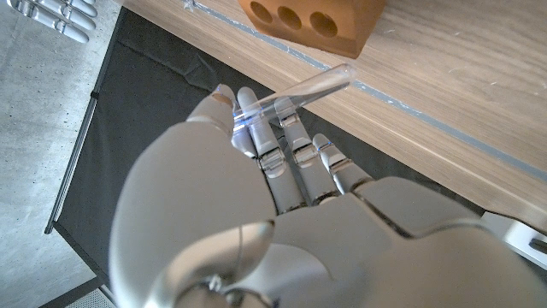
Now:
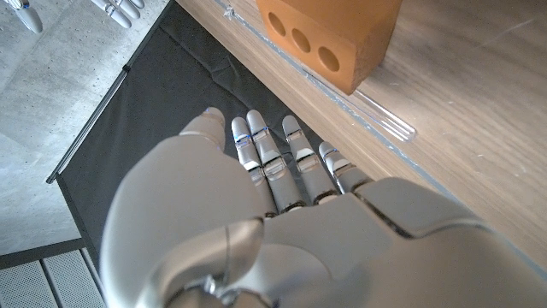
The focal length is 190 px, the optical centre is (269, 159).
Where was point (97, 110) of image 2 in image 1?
[76, 146]
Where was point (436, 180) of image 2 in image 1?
[443, 122]
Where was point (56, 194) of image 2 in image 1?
[59, 242]
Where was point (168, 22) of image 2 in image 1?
[126, 34]
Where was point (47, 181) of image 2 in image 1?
[46, 232]
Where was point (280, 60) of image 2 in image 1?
[256, 41]
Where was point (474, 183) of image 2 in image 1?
[487, 114]
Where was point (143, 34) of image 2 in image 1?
[102, 54]
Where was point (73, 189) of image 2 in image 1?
[75, 232]
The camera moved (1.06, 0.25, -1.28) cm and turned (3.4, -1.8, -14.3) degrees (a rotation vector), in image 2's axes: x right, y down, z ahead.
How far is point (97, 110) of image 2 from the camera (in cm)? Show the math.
Match in image 1: (76, 146)
Lens distortion: small
Without the rotation = (76, 146) rotated by (-3.4, 1.8, 14.3) degrees = (97, 113)
Disparity in y = 113 − 110 = 3 px, too small to triangulate
Estimated depth ≈ 84.2 cm
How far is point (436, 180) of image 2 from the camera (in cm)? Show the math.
Match in image 1: (443, 122)
Lens distortion: small
Without the rotation = (443, 122) rotated by (-3.4, 1.8, 14.3) degrees = (456, 178)
Disparity in x = 456 − 436 = 20 px
Pixels from centre = 456 − 269 = 187 px
Depth = (focal length × move right − pixels from centre × move ahead) ÷ disparity = (190 × 1.06 − 187 × (-1.28)) ÷ 20 = (201.4 − (-239.36)) ÷ 20 = 440.76 ÷ 20 = 22.0 cm
